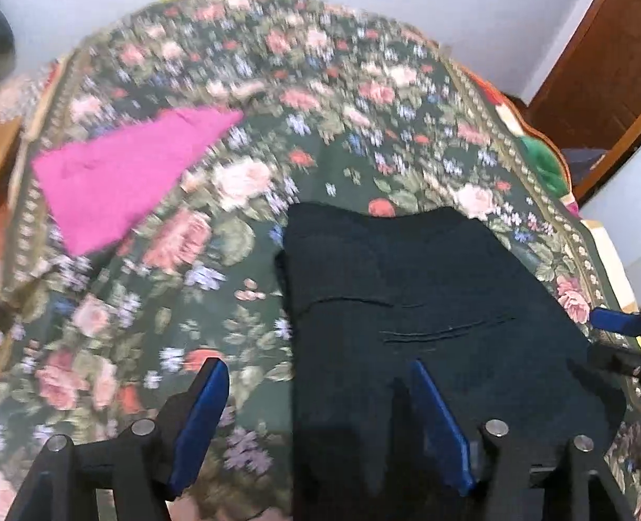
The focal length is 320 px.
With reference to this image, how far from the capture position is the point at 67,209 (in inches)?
10.68

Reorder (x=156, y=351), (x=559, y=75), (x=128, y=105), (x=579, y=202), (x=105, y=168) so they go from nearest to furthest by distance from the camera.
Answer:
(x=156, y=351) < (x=105, y=168) < (x=128, y=105) < (x=579, y=202) < (x=559, y=75)

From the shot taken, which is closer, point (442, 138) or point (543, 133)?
point (442, 138)

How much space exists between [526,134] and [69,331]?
2.213 feet

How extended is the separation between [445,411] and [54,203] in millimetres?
399

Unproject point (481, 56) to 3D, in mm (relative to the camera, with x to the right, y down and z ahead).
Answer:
(975, -1264, 1507)

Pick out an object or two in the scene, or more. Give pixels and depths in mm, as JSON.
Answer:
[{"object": "pink folded cloth", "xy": [124, 172], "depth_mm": 312}, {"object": "floral bedspread", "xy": [234, 236], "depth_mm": 238}]

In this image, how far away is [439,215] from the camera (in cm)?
25.5

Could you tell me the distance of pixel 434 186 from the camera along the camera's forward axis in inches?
13.29

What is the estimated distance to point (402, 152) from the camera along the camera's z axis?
0.34 meters

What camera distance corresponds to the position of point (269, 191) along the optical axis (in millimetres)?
261

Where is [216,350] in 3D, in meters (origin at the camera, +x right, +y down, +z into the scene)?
(-0.062, 0.053, 0.180)

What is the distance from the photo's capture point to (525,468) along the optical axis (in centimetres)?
5.2

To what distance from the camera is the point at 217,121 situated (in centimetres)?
36.1

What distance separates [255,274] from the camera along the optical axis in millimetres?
220

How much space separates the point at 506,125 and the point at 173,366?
1.838ft

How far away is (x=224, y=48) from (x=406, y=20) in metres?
1.30

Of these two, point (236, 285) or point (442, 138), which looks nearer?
point (236, 285)
